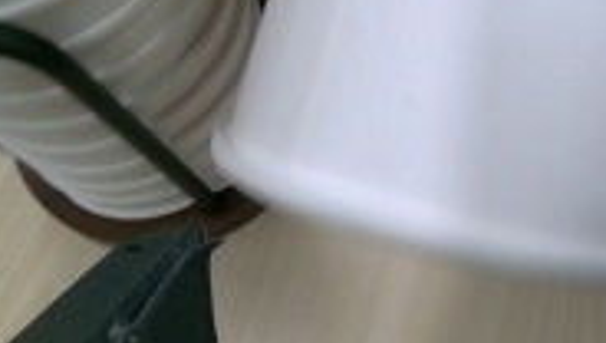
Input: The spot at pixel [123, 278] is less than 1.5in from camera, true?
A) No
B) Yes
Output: A)
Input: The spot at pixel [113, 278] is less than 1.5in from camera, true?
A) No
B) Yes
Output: A)
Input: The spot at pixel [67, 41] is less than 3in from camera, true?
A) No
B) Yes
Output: A)
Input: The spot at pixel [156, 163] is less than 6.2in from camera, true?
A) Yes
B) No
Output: B)
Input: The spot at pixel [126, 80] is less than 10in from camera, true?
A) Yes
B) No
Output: A)
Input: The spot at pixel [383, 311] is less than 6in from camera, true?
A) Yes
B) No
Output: B)
